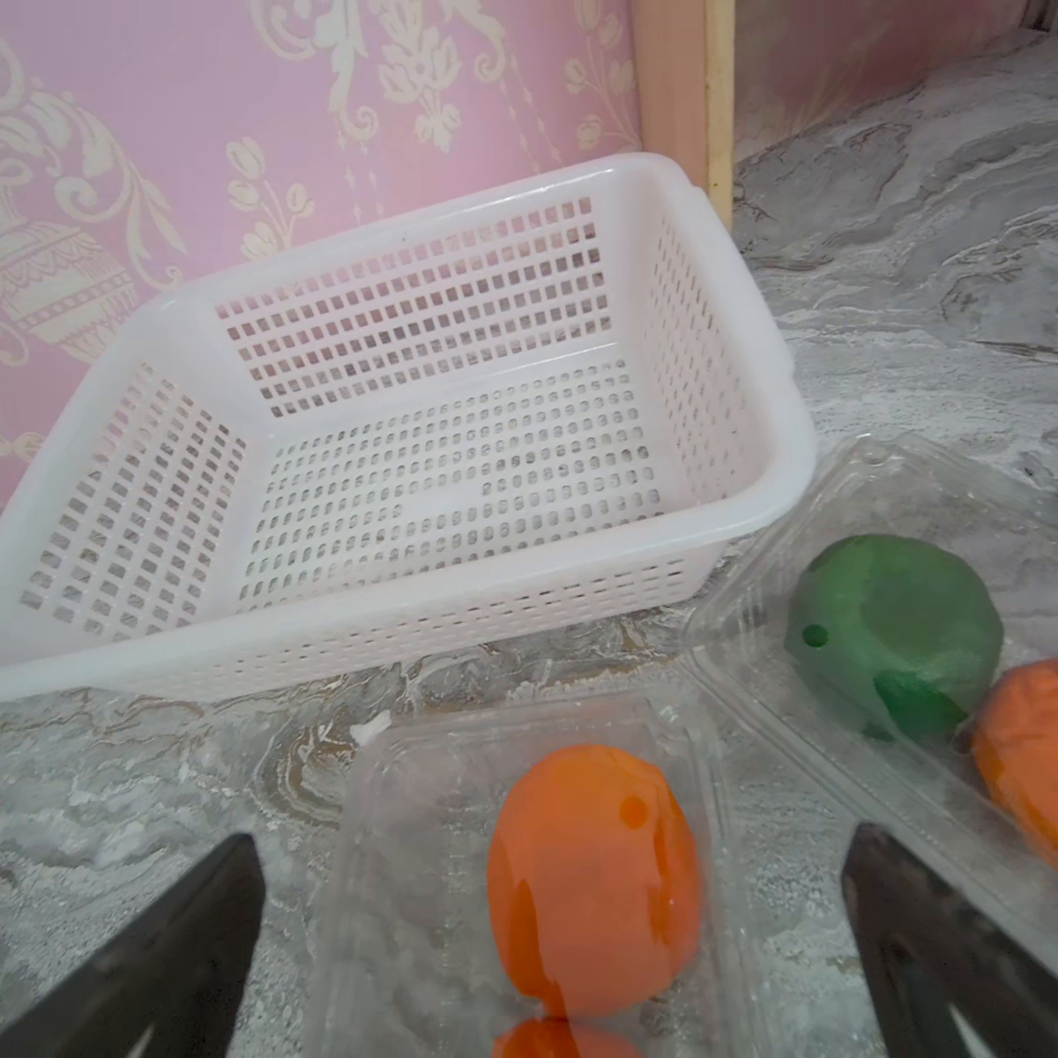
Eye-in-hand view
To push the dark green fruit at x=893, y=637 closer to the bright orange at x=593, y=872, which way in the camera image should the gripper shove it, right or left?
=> Left.
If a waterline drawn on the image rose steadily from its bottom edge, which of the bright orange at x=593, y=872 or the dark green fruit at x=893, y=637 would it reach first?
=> The bright orange.
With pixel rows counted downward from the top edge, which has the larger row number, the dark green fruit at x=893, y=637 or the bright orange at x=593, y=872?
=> The bright orange.
